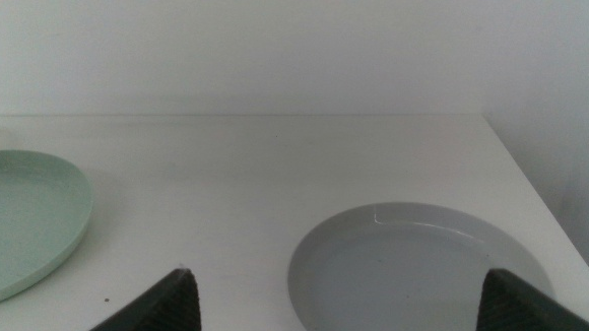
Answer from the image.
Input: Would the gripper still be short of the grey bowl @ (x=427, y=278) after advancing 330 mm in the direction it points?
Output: nope
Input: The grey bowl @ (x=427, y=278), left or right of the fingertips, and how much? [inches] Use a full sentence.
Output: Seen from the wrist camera, the grey bowl @ (x=427, y=278) is offset from the fingertips by 3.2 in right.
